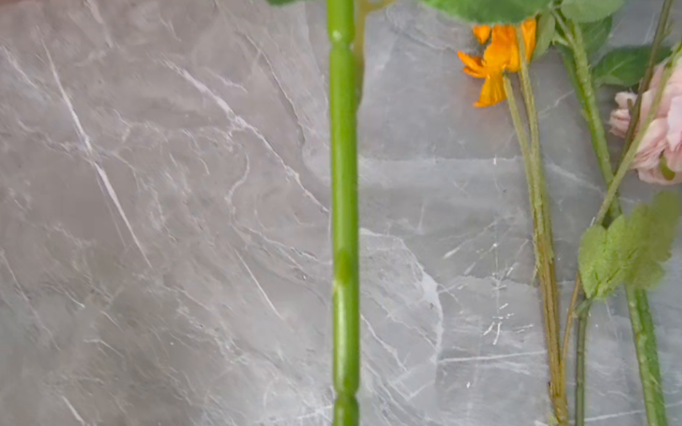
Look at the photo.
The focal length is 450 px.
- Which is more close to camera, the spot at pixel (207, 285) or the spot at pixel (529, 162)?
- The spot at pixel (529, 162) sits closer.
- So how far is the spot at pixel (266, 262) from the spot at pixel (529, 162) (millimetres)?
- Around 198 millimeters.
- In this photo, does the spot at pixel (644, 21) lie less than 200 millimeters from the point the shot was taken from?
- no
- I'm wondering how far the spot at pixel (500, 50) is from the spot at pixel (644, 21). Use millimetres.
- They're about 114 millimeters apart.
- What's the distance to the spot at pixel (266, 262) from the camera position (millimetres)?
- The camera is 343 millimeters from the spot at pixel (266, 262).
- How much distance separates the camera from the spot at pixel (662, 138) (millimetres)?
- Its depth is about 242 millimeters.
- The spot at pixel (533, 356) closer than 590 millimeters to the lens?
- yes
- What's the distance from my viewpoint to the spot at pixel (500, 50) (millimetres)?
- Estimated at 281 millimeters.
